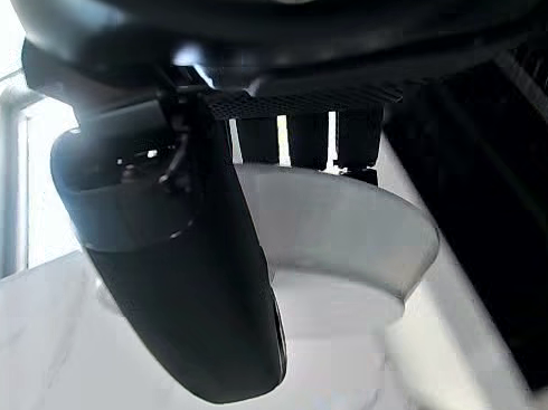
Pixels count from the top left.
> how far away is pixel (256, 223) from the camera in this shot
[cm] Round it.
11 centimetres
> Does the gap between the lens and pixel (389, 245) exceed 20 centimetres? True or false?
False
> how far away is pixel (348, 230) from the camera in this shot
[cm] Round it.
12 centimetres
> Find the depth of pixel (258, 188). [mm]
117 millimetres
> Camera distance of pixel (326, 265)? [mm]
119 millimetres
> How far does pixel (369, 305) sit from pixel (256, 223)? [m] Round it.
0.06 metres
